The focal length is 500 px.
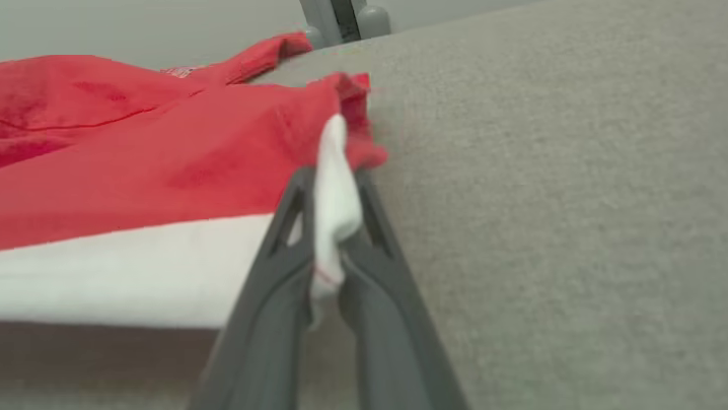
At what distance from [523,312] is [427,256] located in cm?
3.2

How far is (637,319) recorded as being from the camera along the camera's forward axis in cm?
12.4

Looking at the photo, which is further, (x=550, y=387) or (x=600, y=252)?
(x=600, y=252)

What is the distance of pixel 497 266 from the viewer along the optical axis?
14.3 centimetres

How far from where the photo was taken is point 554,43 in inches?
8.88

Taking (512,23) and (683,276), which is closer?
(683,276)

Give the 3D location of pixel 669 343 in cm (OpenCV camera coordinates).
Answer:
(6.9, 3.1, 11.8)

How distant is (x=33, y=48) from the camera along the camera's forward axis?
0.61 metres

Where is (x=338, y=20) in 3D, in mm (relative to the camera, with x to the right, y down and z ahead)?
(-34, -238, 620)

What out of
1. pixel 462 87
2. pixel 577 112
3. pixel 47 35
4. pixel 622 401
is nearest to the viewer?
pixel 622 401

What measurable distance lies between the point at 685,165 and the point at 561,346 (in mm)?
74

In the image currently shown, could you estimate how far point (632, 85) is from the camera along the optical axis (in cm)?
18.8

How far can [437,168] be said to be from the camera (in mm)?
177

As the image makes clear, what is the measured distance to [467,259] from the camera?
14.6 cm

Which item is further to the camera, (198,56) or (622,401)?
(198,56)

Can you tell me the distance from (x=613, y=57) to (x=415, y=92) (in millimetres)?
83

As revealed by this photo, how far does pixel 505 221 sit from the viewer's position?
0.15 metres

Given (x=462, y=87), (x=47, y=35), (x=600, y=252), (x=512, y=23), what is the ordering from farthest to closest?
(x=47, y=35)
(x=512, y=23)
(x=462, y=87)
(x=600, y=252)

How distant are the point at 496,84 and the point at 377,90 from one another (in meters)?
0.05

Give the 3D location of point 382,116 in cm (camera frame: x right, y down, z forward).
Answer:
(0.8, -3.8, 21.0)

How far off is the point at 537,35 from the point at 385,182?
0.12m

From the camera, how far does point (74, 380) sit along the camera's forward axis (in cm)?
14.7

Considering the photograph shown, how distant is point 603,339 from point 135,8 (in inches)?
24.91
